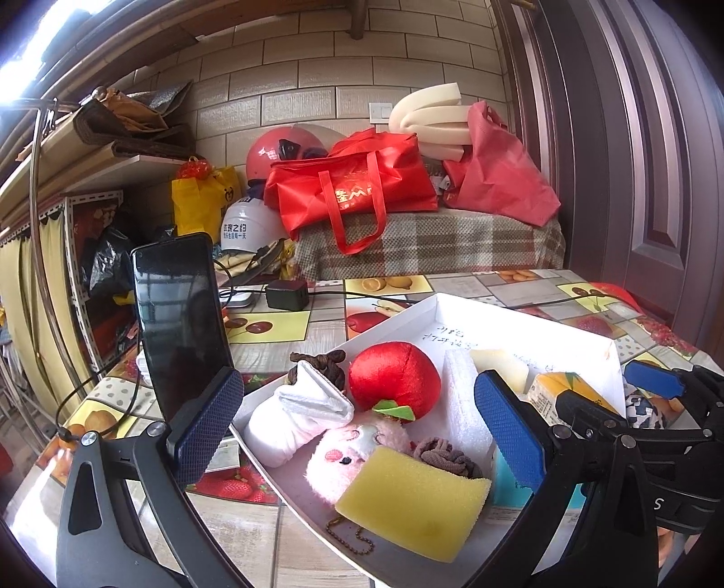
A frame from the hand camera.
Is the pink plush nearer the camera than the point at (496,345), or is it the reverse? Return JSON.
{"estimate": "pink plush"}
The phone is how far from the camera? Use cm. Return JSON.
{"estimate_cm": 17.7}
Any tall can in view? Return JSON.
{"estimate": false}
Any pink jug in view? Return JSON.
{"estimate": false}
